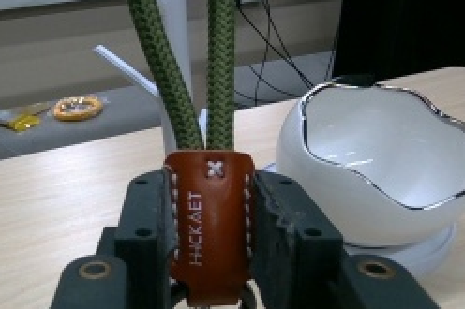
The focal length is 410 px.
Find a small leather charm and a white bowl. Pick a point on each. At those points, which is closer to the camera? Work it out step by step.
Small leather charm: at (209, 173), depth ≈ 9.0 cm
White bowl: at (381, 156), depth ≈ 33.9 cm
Depths: 9.0 < 33.9
Closer: small leather charm
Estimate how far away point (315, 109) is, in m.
0.309
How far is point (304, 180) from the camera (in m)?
0.271
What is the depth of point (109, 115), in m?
2.188
